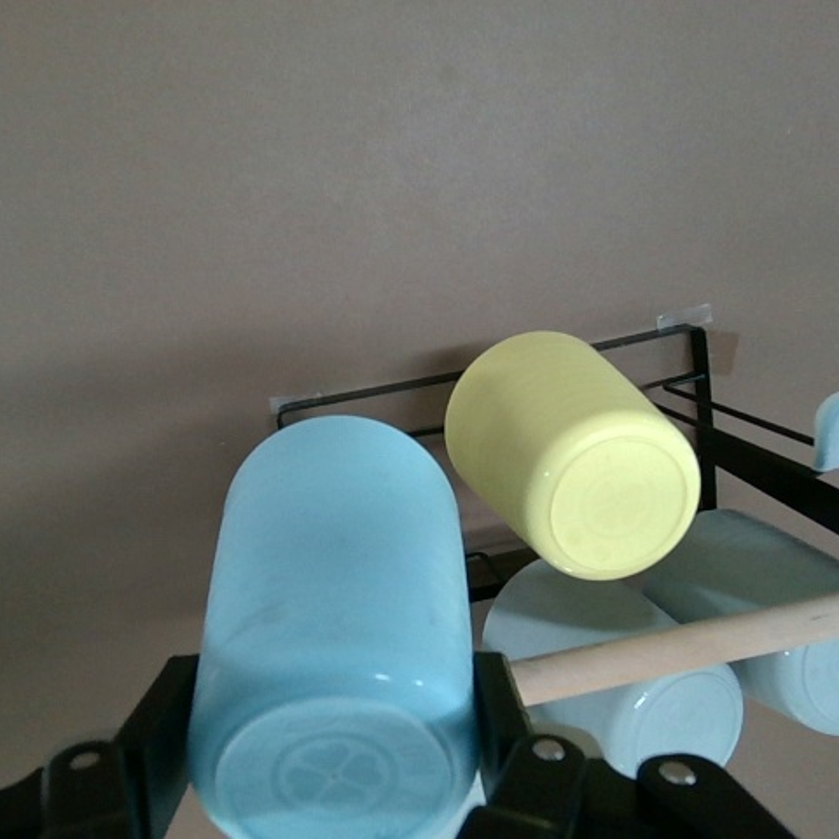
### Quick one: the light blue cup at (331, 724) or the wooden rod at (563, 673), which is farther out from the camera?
the wooden rod

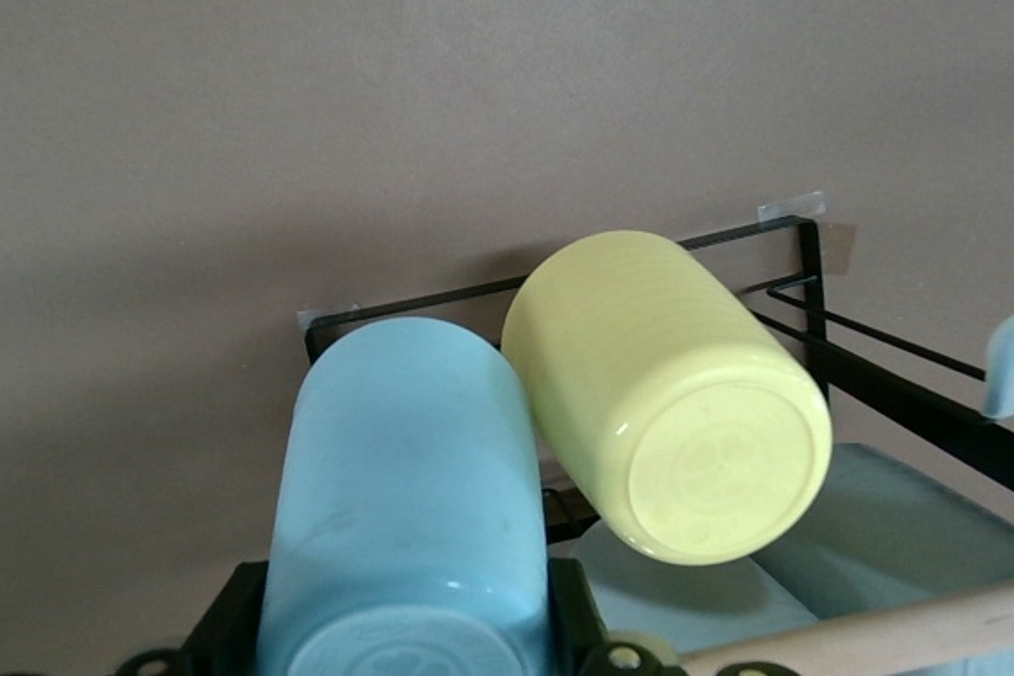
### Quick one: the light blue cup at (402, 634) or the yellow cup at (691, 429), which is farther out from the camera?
the yellow cup

